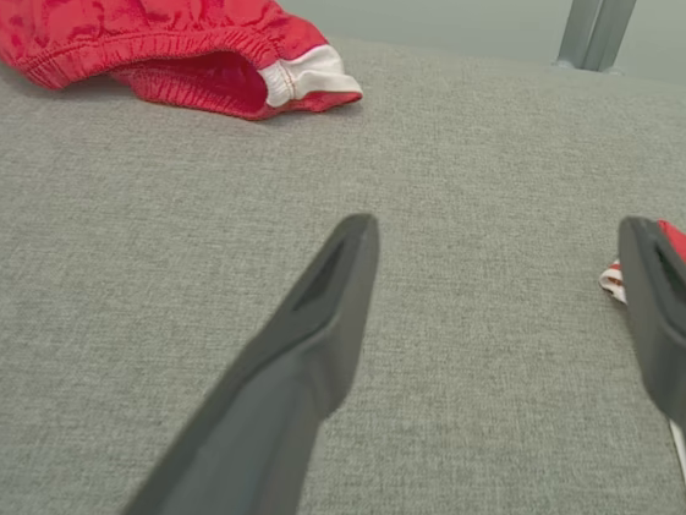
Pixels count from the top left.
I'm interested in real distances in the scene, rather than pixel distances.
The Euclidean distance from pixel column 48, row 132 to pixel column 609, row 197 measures 27.4 cm.
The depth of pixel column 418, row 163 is 29.6 cm.
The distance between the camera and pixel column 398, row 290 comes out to 23.9 cm.
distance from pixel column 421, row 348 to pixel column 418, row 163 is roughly 11.1 cm
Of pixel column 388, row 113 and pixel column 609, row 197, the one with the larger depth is pixel column 388, row 113.
